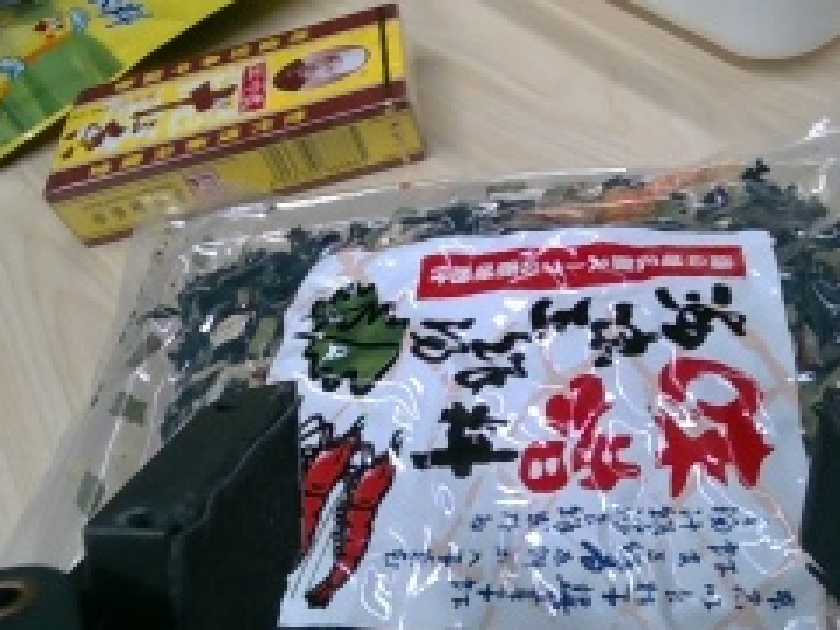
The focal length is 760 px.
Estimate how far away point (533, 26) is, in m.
0.28
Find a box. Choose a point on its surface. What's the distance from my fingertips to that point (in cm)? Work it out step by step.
Where the fingertips would meet: at (539, 419), depth ≈ 11.2 cm
Box: at (274, 117), depth ≈ 23.5 cm
Ahead = object depth − fingertip depth = 23.5 − 11.2 = 12.3 cm
Right of the fingertips ≈ -7.2 cm
Down from the fingertips ≈ -8.6 cm
Distance = √(ahead² + right² + down²) = √(12.3² + (-7.2)² + (-8.6)²) = 16.6 cm
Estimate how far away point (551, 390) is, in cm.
16.3
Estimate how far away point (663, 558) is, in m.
0.14
